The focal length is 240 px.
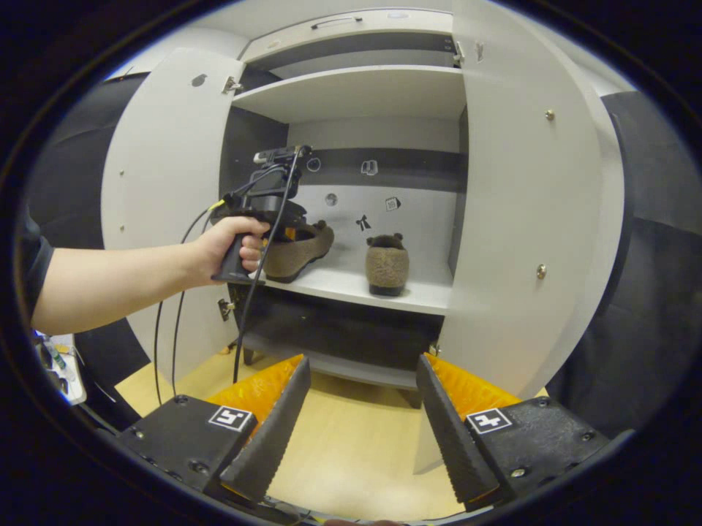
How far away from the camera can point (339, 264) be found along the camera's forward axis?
54.3cm

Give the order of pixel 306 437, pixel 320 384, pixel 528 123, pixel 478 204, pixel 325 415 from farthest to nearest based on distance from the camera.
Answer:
1. pixel 320 384
2. pixel 325 415
3. pixel 306 437
4. pixel 478 204
5. pixel 528 123

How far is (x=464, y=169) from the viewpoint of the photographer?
40.3 centimetres

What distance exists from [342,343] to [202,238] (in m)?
0.396

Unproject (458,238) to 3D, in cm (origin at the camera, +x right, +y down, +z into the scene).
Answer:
(22.0, -5.8, 44.1)

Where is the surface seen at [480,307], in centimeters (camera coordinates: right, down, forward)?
(13.2, 5.1, 21.1)

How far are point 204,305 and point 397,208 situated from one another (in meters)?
0.532

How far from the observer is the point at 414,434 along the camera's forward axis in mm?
347

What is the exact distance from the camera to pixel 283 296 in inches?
27.19

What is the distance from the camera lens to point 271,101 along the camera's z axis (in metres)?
0.387

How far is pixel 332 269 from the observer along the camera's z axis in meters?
0.508

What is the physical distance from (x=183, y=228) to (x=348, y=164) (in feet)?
1.476

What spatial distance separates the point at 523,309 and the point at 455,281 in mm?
183

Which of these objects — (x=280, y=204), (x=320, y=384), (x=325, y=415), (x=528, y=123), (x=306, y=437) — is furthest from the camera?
(x=320, y=384)

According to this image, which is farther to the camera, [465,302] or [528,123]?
[465,302]

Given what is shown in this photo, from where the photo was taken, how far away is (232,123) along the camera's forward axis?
390 millimetres

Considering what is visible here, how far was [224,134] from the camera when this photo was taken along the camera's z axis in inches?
14.96

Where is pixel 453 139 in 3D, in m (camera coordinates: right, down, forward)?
(0.253, -0.360, 0.478)

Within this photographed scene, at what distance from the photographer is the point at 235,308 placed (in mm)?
509

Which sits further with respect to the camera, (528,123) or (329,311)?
(329,311)

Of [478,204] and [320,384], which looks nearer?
[478,204]

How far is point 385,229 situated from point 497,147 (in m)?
0.444

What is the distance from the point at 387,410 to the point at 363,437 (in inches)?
3.88
